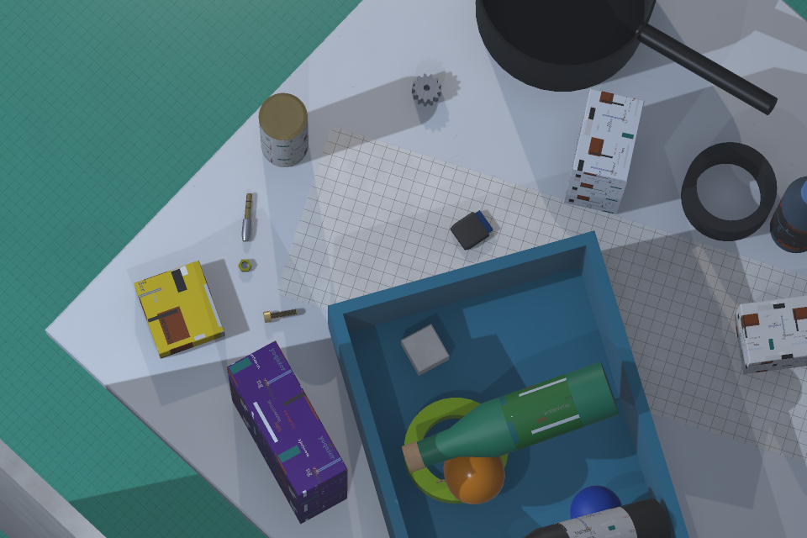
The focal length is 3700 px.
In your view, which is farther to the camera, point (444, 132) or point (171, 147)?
point (171, 147)

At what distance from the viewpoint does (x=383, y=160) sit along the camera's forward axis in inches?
162.70

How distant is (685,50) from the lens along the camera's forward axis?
403.7cm

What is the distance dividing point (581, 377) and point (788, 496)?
11.90 inches

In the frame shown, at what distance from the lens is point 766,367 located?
4.07m

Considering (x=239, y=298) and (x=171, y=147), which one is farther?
(x=171, y=147)

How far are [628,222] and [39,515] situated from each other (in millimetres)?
764

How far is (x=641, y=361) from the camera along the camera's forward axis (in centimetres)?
409.0

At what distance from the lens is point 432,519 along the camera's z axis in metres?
4.05

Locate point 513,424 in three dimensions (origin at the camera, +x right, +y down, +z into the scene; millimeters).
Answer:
(116, 166, 3924)

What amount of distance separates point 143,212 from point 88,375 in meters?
0.23

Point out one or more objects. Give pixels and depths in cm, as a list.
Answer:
- box [603, 151]: 397.2 cm
- bottle [520, 419]: 392.4 cm

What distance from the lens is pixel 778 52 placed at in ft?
13.67

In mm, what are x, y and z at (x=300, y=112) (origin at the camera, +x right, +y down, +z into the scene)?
(-112, -170, 4005)

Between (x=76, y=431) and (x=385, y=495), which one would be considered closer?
(x=385, y=495)

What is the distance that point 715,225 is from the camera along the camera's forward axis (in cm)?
407.5

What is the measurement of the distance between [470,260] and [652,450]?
323 mm

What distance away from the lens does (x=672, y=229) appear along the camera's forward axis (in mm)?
4122
